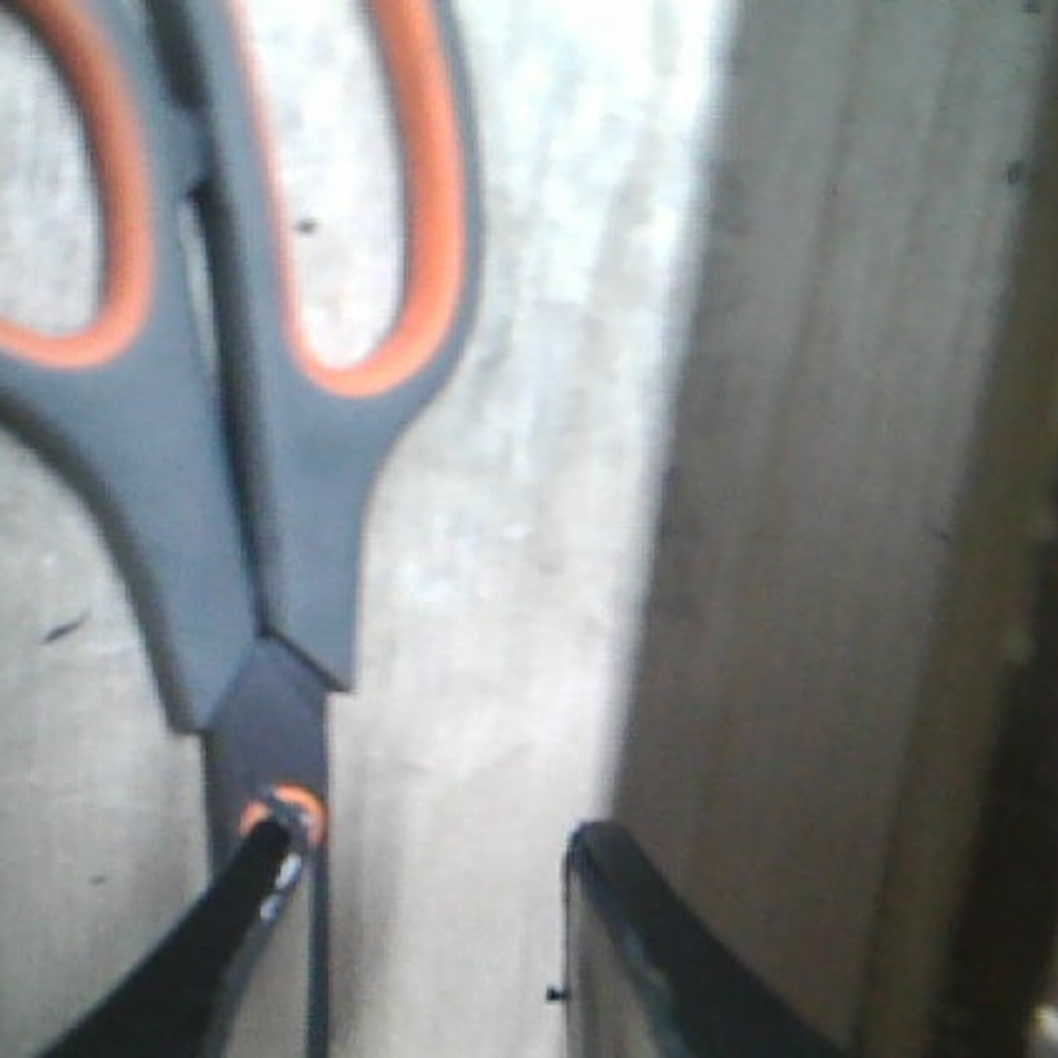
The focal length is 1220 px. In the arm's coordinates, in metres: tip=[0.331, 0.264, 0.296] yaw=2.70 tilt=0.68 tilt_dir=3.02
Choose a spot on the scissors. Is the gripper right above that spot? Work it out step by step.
Scissors: pixel (221, 477)
Spot straight below the gripper: (208, 771)
Offset right in the picture ≈ 0.004 m
Offset up in the picture ≈ 0.039 m
Picture right, in the arm's axes = (cos(yaw), sin(yaw)) = (cos(2.70), sin(2.70)) = (-0.904, 0.427)
Picture up, in the arm's axes = (-sin(yaw), cos(yaw)) = (-0.427, -0.904)
Move = offset right × picture right + offset up × picture up = 0.004 × (-0.904, 0.427) + 0.039 × (-0.427, -0.904) = (-0.020, -0.034) m
Target = tip + move = (0.331, 0.264) + (-0.020, -0.034) = (0.311, 0.230) m
Length of the move = √((-0.020)² + (-0.034)²) = 0.039 m
Lined up (within 0.02 m)? 0.039 ≥ 0.02, so no
